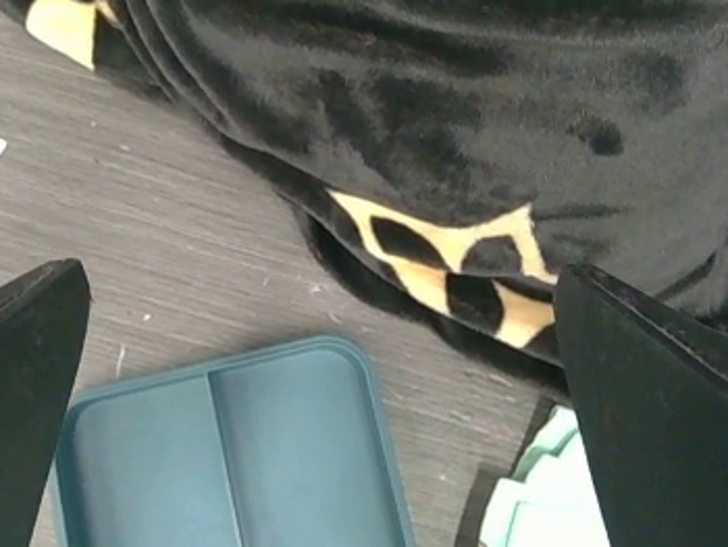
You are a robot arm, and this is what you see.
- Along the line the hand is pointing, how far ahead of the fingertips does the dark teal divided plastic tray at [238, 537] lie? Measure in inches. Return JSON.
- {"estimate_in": 1.5}
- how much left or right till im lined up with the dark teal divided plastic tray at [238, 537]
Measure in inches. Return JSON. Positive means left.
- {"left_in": 1.6}
